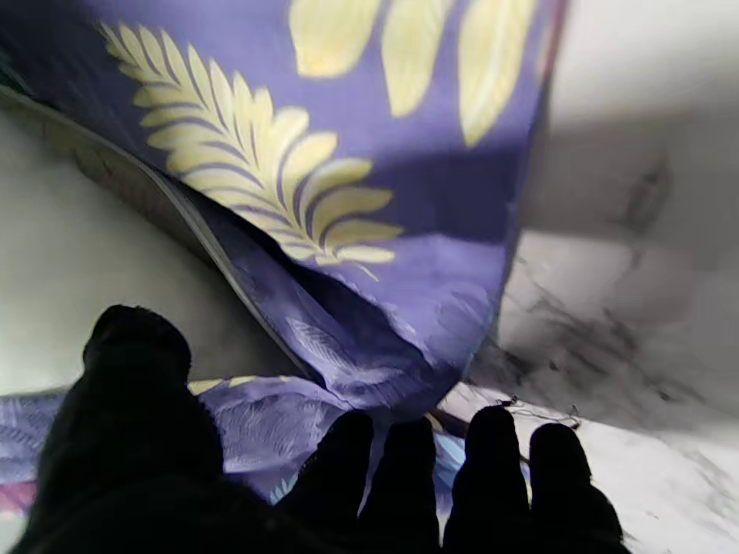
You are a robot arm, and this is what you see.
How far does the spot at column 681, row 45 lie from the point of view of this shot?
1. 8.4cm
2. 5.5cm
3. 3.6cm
2
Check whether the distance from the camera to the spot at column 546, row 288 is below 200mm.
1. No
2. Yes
2
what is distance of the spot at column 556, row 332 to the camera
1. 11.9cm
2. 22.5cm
1
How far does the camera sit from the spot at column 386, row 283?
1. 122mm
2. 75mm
1
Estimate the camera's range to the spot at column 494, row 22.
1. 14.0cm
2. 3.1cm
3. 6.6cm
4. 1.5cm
3
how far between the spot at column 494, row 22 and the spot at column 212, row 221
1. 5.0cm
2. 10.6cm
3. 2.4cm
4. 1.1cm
2
